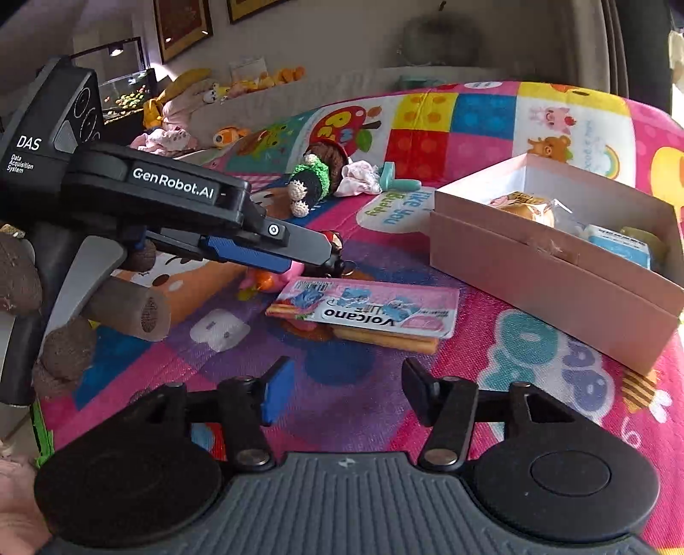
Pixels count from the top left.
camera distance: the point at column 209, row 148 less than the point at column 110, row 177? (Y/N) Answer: N
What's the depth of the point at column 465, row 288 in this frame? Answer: 23.0 centimetres
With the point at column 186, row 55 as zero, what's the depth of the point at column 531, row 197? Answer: -134.1 centimetres
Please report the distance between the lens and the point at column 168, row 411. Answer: 6.9 centimetres
